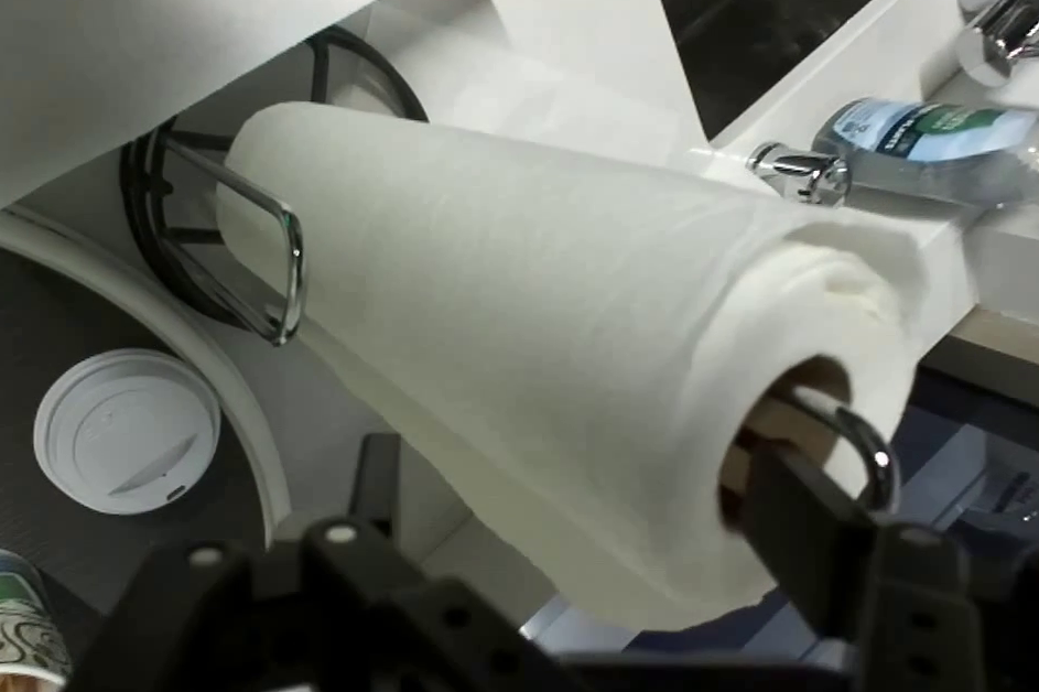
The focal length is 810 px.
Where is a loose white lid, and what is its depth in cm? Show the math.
Position in the image: (128, 431)
Endpoints: (77, 502), (177, 358)
Span in pixels = √((177 − 77)² + (502 − 358)²) = 175 px
Real span ≈ 9.0 cm
Distance = focal length × real span ÷ span in pixels = 810 × 9.0 ÷ 175 = 41.7 cm
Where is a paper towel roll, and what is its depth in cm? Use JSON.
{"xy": [551, 289], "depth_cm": 19.5}
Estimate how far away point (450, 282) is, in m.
0.221
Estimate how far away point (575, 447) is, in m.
0.189
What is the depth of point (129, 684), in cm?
8.8
